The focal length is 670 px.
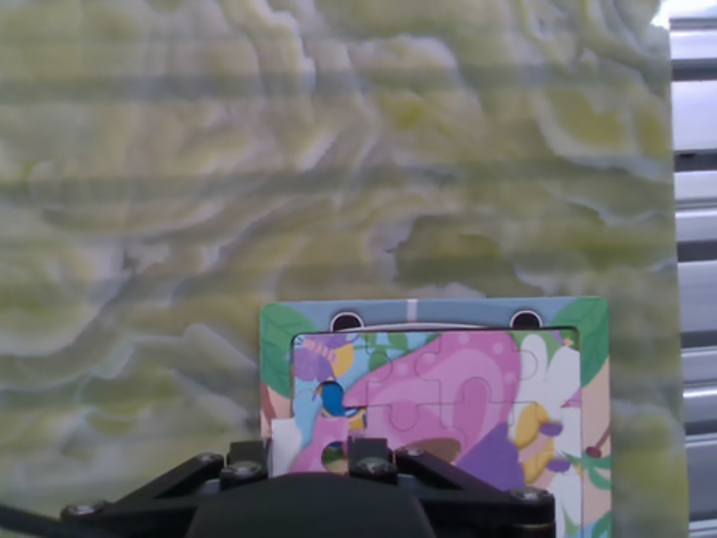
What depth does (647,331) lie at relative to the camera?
303mm

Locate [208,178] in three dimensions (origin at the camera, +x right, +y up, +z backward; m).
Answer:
(-0.061, 0.037, -0.271)

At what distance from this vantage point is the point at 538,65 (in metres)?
0.294

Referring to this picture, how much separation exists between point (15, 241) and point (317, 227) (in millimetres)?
119

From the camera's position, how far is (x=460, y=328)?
0.285 metres

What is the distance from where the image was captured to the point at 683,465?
307mm

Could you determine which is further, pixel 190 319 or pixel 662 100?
pixel 662 100

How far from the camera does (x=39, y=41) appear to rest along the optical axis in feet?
0.853

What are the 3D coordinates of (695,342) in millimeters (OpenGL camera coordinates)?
(149, -33, -310)

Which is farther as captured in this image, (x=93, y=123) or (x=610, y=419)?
(x=610, y=419)

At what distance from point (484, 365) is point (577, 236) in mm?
69

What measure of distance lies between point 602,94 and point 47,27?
23.2 centimetres

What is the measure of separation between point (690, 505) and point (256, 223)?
8.99 inches

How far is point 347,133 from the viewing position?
0.280 metres

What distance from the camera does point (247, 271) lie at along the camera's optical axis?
0.898 feet

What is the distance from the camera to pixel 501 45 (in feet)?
0.955

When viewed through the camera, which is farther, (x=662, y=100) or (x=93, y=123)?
(x=662, y=100)

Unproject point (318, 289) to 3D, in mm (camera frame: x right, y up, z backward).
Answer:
(-16, -8, -279)

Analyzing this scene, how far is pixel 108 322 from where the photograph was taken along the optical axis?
0.869ft

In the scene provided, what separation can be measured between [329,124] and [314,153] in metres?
0.013

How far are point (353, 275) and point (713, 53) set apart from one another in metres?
0.190
